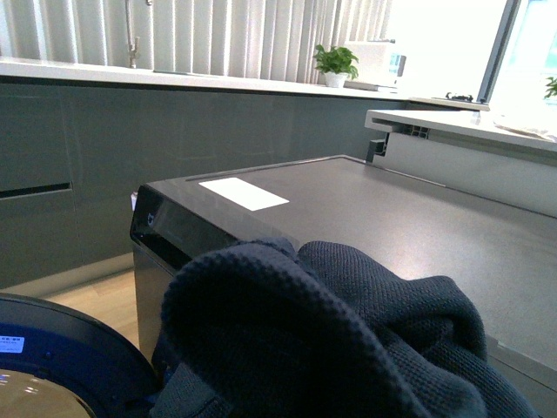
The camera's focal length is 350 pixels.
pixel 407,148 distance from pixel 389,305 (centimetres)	79
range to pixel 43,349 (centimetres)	47
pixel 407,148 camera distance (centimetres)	79
